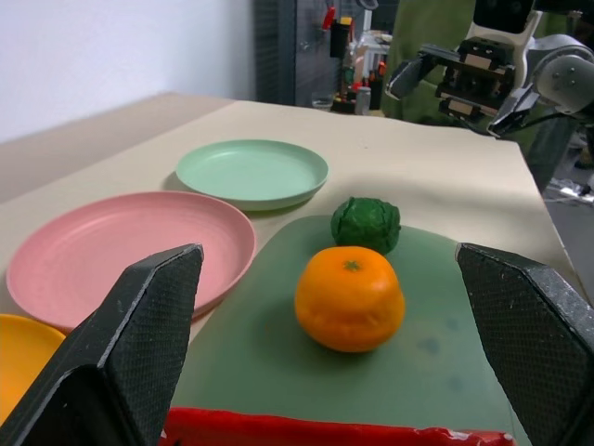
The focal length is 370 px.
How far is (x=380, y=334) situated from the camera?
8.95 inches

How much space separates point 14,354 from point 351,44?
120.4 centimetres

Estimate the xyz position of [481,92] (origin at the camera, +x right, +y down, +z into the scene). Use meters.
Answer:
(0.150, -0.108, 0.296)

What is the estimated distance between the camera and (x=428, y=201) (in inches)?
17.24

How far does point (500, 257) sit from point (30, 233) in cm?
39.5

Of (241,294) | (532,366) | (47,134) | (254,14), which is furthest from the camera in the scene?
(254,14)

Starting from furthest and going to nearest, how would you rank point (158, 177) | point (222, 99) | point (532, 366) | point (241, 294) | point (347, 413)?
1. point (222, 99)
2. point (158, 177)
3. point (241, 294)
4. point (347, 413)
5. point (532, 366)

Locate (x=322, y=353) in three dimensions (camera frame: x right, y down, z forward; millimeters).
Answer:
(16, 83, 235)

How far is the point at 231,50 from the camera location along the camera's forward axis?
1.120 metres

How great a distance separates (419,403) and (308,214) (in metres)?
0.226

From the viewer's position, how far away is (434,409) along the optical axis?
206mm

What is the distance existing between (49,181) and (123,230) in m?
0.176

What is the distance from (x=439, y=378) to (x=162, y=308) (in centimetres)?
20.3

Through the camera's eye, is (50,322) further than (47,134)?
No

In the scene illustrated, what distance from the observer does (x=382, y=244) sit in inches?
12.61

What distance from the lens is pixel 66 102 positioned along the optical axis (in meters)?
0.670

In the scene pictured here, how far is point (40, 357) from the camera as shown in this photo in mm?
215

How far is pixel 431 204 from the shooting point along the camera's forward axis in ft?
1.413

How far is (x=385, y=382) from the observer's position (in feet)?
0.716

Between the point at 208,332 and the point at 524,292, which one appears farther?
the point at 208,332

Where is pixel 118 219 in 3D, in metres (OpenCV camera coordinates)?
(-0.179, -0.005, 0.364)

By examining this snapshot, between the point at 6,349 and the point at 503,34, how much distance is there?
41.1 centimetres

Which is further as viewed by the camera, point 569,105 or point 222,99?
point 222,99
